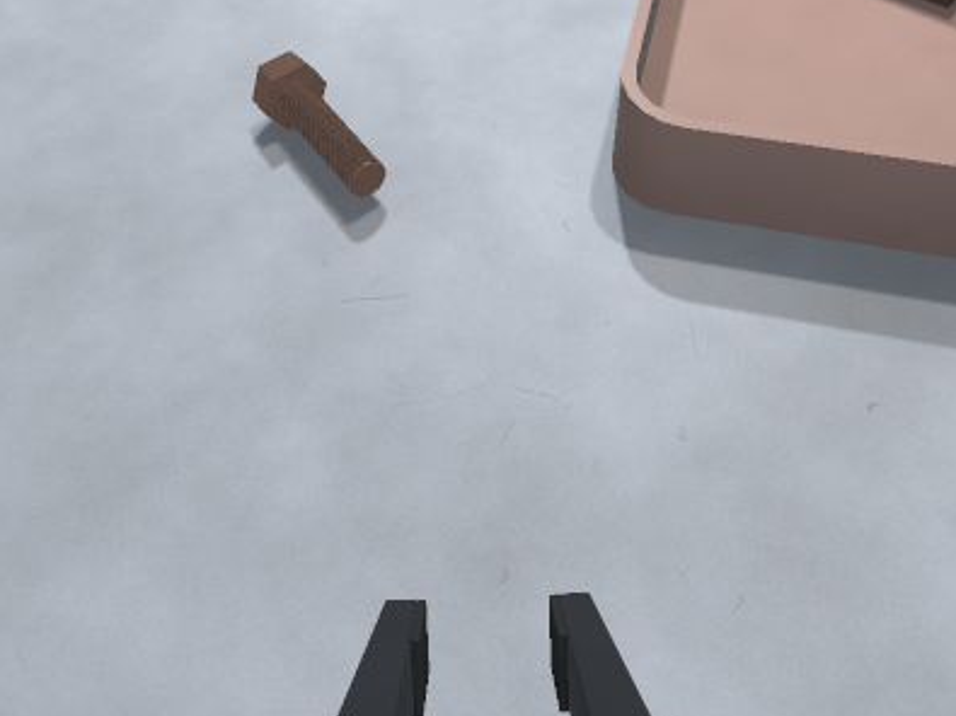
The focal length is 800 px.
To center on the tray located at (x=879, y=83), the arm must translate right.
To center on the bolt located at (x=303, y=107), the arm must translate left.
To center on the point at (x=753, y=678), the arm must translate right.
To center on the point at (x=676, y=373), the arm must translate right.
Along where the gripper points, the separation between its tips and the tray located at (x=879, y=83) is 11.7 centimetres.
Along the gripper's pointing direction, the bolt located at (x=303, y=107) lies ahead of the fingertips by 10.9 centimetres.
